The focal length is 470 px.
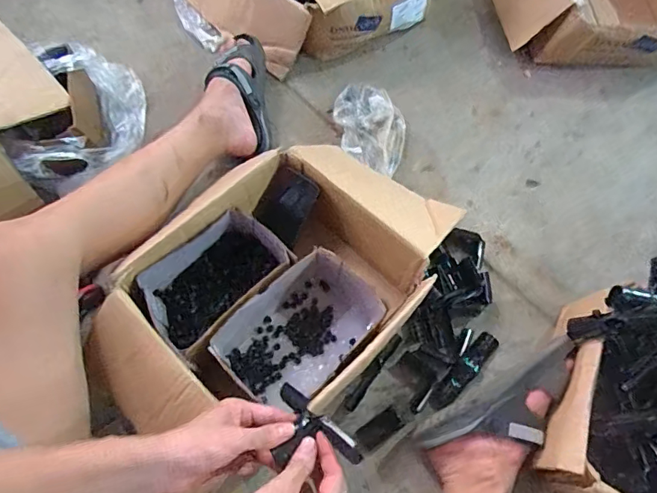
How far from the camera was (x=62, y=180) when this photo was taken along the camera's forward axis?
0.790 meters

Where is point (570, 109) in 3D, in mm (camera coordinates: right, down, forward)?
(477, -270, 935)

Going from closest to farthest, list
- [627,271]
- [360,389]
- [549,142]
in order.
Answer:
[360,389], [627,271], [549,142]

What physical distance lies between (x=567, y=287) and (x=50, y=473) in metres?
0.748

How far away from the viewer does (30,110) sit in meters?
0.763

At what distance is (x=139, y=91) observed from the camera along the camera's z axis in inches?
36.67

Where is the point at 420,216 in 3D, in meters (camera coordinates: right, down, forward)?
(0.136, -0.045, 0.701)

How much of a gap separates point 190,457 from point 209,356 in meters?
0.182

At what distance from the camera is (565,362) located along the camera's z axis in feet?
2.059

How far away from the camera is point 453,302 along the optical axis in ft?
2.461

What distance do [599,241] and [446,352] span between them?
345 mm

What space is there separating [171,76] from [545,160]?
0.751 metres

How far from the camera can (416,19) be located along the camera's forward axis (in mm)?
985

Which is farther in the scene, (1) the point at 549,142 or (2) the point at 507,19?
(2) the point at 507,19

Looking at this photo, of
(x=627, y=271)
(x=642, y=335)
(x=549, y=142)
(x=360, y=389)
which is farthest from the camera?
(x=549, y=142)

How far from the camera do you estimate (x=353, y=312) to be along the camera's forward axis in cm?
72.9

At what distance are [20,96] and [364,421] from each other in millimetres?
751

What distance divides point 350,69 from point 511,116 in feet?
1.093

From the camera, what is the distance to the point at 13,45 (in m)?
0.840

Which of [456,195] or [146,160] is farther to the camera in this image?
[456,195]

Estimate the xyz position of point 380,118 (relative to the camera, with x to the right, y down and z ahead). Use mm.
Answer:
(93, -229, 851)

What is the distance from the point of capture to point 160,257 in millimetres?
652

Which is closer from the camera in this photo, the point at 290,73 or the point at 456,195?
the point at 456,195
